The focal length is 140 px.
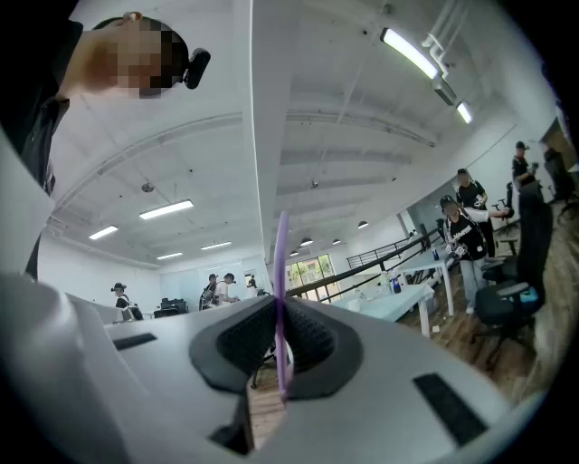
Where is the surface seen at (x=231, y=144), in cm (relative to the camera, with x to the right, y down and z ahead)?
(-97.1, -158.4, 217.6)

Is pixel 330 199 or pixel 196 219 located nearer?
pixel 196 219

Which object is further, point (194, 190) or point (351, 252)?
point (351, 252)

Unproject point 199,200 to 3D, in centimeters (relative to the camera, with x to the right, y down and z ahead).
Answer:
(-232.2, -83.2, 336.9)

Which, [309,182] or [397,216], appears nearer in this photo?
[309,182]

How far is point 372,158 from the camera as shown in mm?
3328

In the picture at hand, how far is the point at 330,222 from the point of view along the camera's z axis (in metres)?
7.471

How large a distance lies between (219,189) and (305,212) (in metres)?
3.481

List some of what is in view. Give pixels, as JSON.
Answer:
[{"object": "straw", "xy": [281, 263]}]

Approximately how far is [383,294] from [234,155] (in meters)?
3.155

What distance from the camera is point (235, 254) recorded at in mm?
5915

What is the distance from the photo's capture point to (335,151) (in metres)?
2.967

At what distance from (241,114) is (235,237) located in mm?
4996

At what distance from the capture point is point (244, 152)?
2.454 meters

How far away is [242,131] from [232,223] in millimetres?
3768

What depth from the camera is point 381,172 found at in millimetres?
4315

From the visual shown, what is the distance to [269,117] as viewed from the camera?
751mm

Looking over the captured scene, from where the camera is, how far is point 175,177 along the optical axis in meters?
2.356
